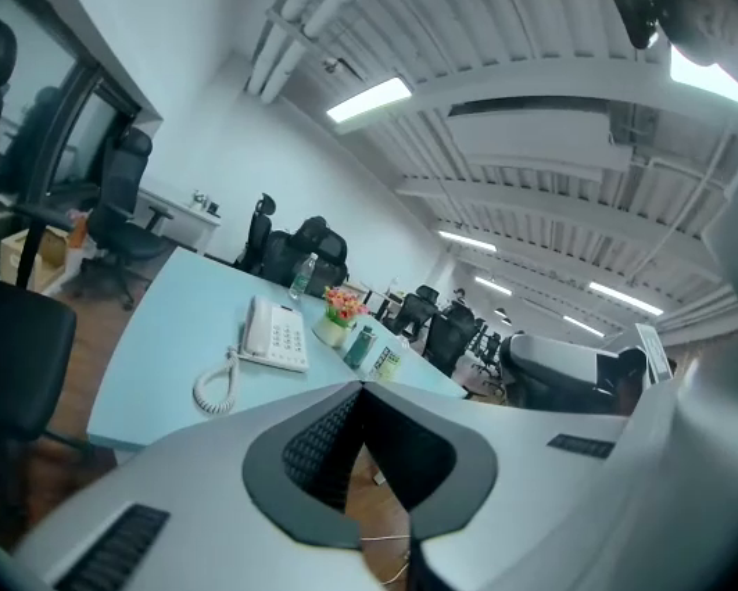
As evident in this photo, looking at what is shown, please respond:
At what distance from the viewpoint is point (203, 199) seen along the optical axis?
1.530 metres

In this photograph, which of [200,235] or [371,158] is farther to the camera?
[371,158]

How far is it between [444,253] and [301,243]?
15.959ft

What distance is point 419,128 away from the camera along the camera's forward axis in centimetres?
229.3

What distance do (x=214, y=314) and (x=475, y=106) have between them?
2.527 metres

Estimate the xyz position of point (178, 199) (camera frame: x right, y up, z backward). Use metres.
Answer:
(-1.795, 0.870, -1.422)

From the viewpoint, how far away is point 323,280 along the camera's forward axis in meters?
1.231

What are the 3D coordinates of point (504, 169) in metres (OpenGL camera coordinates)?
(1.852, 1.669, -2.263)

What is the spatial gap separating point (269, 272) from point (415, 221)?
4.286m

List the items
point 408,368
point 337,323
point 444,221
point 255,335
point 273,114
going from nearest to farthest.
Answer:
point 255,335
point 337,323
point 408,368
point 273,114
point 444,221

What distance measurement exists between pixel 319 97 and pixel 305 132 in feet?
2.034

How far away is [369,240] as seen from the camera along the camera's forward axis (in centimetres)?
408.0

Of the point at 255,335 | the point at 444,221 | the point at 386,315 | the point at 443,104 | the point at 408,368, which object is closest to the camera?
the point at 255,335

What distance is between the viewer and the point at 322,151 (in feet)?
9.463

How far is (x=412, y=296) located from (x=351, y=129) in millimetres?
2710

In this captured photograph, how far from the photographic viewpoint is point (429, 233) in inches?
200.35

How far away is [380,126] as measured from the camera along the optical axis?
264.2 cm

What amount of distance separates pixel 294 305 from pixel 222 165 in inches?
107.59

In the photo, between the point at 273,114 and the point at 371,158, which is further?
the point at 371,158

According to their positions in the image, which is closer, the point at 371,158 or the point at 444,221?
the point at 371,158

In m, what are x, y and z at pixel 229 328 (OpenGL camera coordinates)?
(-0.356, -0.089, -0.479)

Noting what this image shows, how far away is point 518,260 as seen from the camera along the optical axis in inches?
169.46

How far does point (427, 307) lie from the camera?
2956mm
